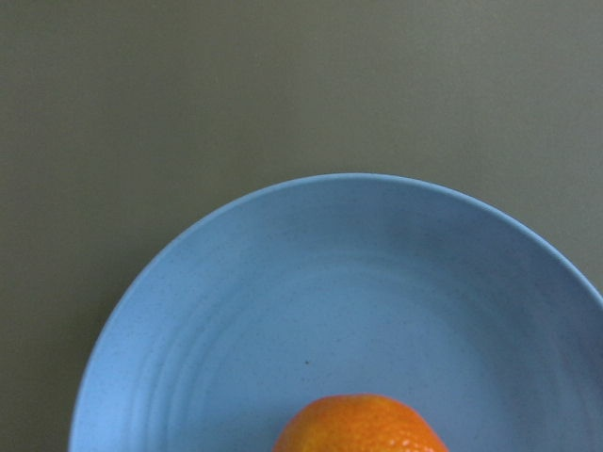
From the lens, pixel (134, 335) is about 173 millimetres away.
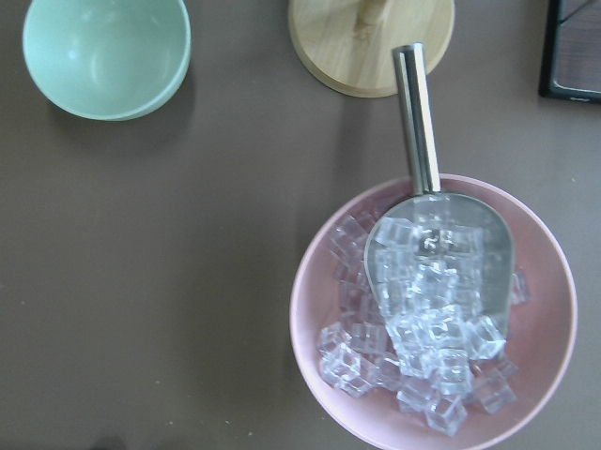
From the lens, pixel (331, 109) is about 398 millimetres away.
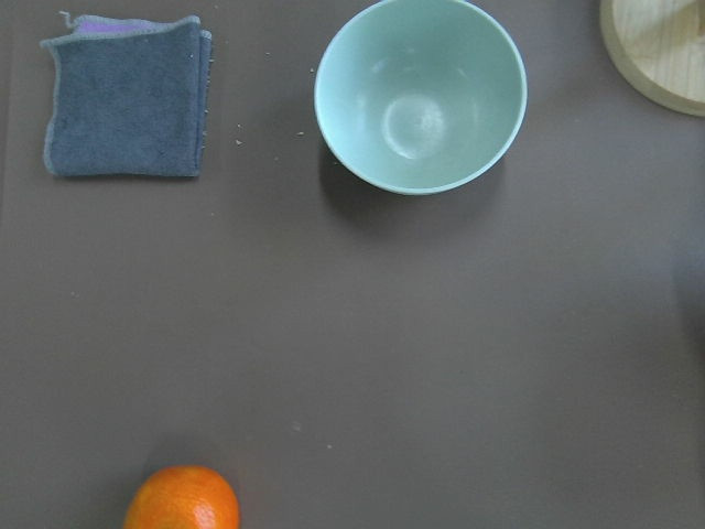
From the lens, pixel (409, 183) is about 350 millimetres away.
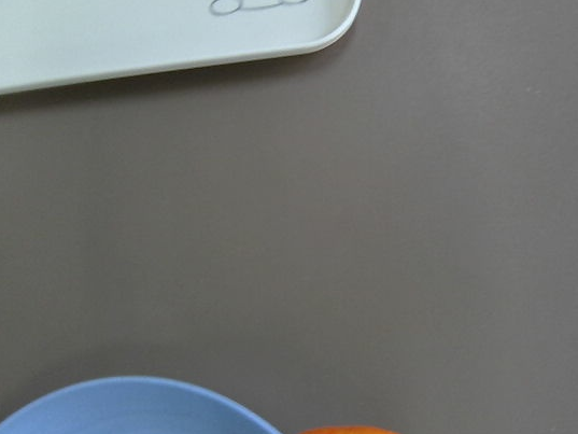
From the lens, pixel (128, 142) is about 296 millimetres away.
